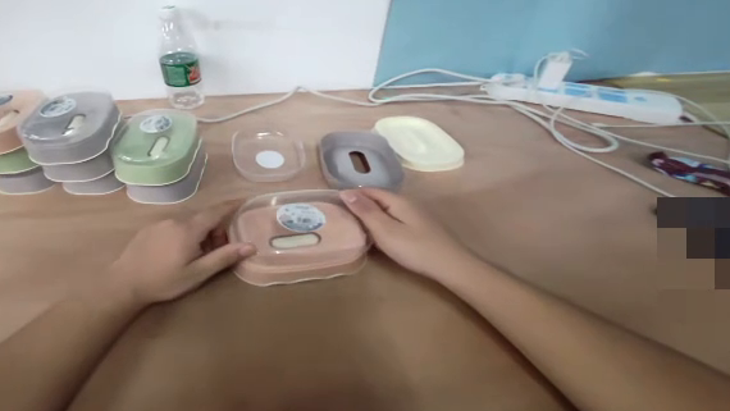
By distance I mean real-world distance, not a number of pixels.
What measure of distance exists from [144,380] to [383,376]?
0.568ft

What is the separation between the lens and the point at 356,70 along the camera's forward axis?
0.701 m

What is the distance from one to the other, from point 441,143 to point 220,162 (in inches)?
11.90

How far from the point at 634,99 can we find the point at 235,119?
0.612 meters

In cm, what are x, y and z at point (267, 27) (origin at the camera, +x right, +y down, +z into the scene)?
(-13.7, -36.7, 58.0)

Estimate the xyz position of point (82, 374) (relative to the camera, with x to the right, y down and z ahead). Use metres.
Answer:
(-0.204, 0.165, 0.309)

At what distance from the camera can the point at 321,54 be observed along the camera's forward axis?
65.2 centimetres

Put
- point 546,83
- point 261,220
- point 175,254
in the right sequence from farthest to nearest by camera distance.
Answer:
point 546,83
point 261,220
point 175,254

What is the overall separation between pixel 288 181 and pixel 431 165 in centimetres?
18.2

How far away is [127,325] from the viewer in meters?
0.337

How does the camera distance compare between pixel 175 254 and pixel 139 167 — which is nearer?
pixel 175 254

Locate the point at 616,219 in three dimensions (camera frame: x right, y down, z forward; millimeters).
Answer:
(247, 4, 559)

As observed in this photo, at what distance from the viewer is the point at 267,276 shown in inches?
16.14

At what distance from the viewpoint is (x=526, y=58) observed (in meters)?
0.784

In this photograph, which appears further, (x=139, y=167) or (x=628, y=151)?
(x=628, y=151)

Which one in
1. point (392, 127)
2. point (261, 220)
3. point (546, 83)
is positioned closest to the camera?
point (261, 220)

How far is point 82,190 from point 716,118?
0.910 metres

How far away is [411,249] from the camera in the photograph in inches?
15.56

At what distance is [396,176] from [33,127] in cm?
43.9

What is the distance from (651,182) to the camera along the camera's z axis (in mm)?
609

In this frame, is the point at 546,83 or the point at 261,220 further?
the point at 546,83

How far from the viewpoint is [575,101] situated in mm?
732

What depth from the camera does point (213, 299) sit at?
39.0 centimetres
